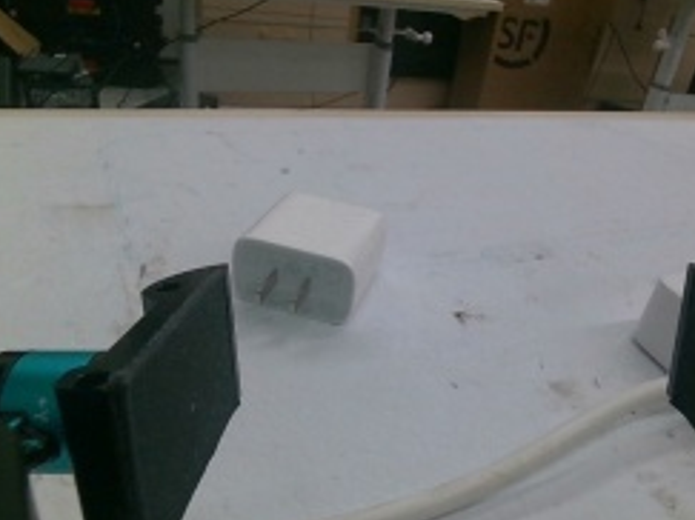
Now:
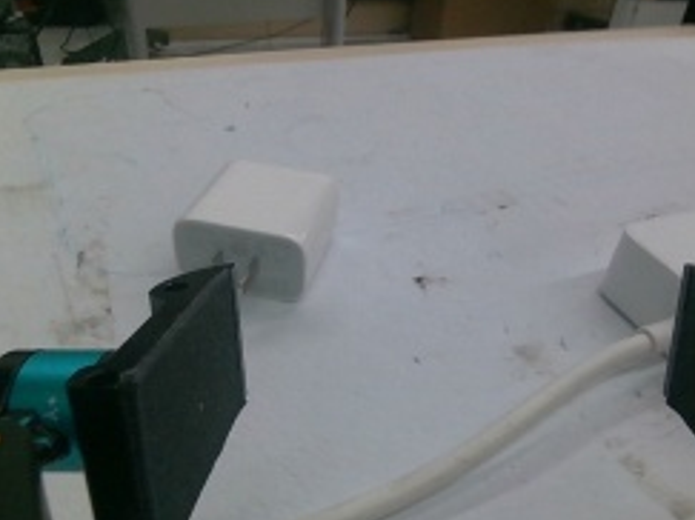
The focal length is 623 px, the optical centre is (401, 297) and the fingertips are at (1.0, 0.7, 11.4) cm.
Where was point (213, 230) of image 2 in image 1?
[270, 249]
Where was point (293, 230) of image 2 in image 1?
[345, 254]
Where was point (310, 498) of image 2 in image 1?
[347, 499]
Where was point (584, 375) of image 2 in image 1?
[615, 410]
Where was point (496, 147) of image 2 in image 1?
[534, 204]
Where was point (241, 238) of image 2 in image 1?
[296, 259]
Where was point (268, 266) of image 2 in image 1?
[319, 287]
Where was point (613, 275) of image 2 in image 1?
[645, 323]
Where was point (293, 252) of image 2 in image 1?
[344, 275]
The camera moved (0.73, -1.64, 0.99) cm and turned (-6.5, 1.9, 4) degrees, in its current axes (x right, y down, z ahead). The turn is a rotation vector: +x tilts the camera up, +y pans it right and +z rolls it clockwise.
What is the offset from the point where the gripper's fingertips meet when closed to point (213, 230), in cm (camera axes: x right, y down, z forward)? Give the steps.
In image 1: (270, 249)
Lens distortion: small
Corrected for the turn = (270, 249) rotated by (6.5, -1.9, -4) degrees = (241, 187)
Shift in y = 187 - 230 = -43 px
Pixels from centre = 187 - 297 = -110 px
Depth = (focal length × move down - pixels from centre × move ahead) / shift = (623 × (-1.64) - (-110) × 0.99) / (-43) = (-1021.72 - (-108.9)) / (-43) = -912.82 / (-43) = 21.2 cm
Right of the camera = (x - centre x) × depth / focal length = (213 - 401) × 21.2 / 623 = -6.4 cm
Down from the camera = (y - centre y) × depth / focal length = (230 - 297) × 21.2 / 623 = -2.3 cm
From the fingertips = (right, down, depth) - fingertips = (-6.4, -2.3, 21.2) - (1.0, 0.7, 11.4) = (-7.4, -3.0, 9.8) cm
Between the fingers? no
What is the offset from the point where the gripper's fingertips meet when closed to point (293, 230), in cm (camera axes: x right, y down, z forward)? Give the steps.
In image 1: (345, 254)
Lens distortion: small
Corrected for the turn = (345, 254) rotated by (6.5, -1.9, -4) degrees = (318, 187)
Shift in y = 187 - 230 = -43 px
Pixels from centre = 187 - 297 = -110 px
Depth = (focal length × move down - pixels from centre × move ahead) / shift = (623 × (-1.64) - (-110) × 0.99) / (-43) = (-1021.72 - (-108.9)) / (-43) = -912.82 / (-43) = 21.2 cm
Right of the camera = (x - centre x) × depth / focal length = (293 - 401) × 21.2 / 623 = -3.7 cm
Down from the camera = (y - centre y) × depth / focal length = (230 - 297) × 21.2 / 623 = -2.3 cm
From the fingertips = (right, down, depth) - fingertips = (-3.7, -2.3, 21.2) - (1.0, 0.7, 11.4) = (-4.7, -3.0, 9.8) cm
Between the fingers? no
